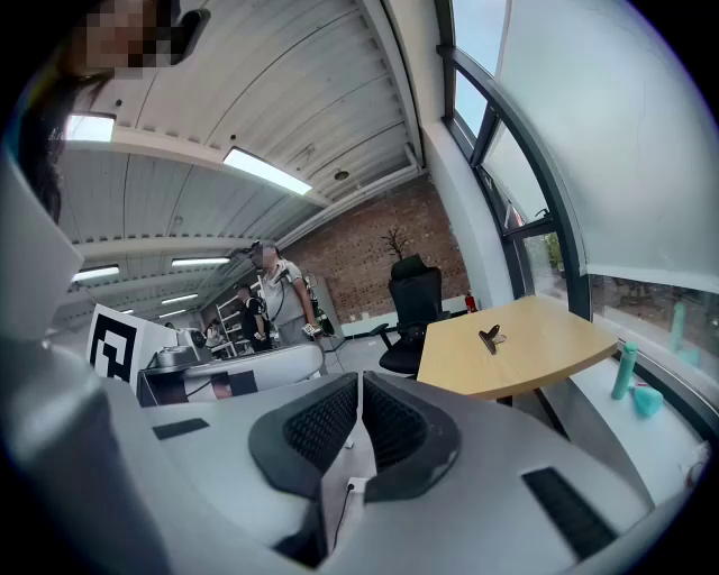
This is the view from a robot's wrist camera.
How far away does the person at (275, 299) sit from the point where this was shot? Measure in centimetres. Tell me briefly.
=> The person at (275, 299) lies at roughly 127 centimeters from the camera.
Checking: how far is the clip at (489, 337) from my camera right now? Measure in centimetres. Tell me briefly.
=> In camera coordinates, the clip at (489, 337) has a depth of 52 centimeters.
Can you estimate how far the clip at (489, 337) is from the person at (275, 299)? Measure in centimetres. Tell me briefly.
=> Between the person at (275, 299) and the clip at (489, 337), the distance is 136 centimeters.
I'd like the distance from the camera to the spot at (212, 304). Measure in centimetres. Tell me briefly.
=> The spot at (212, 304) sits 468 centimeters from the camera.
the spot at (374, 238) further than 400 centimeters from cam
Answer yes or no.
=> No.
